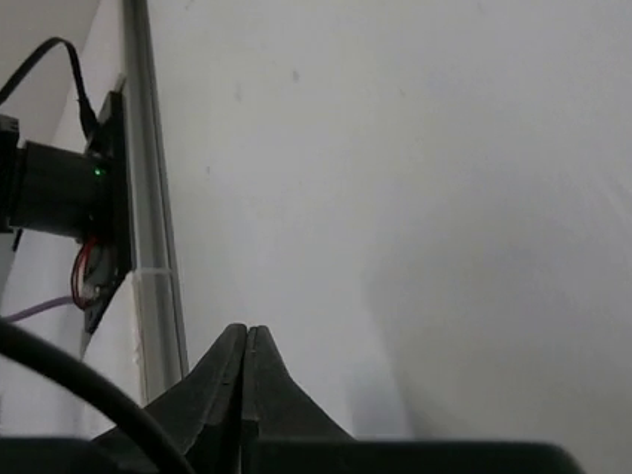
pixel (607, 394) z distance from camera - 105 mm.
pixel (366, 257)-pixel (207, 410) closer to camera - Pixel (207, 410).
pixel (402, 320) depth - 152 mm.
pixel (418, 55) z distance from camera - 169 mm.
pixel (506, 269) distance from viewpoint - 129 mm.
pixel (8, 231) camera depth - 389 mm.
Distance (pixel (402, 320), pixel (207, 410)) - 76 mm.
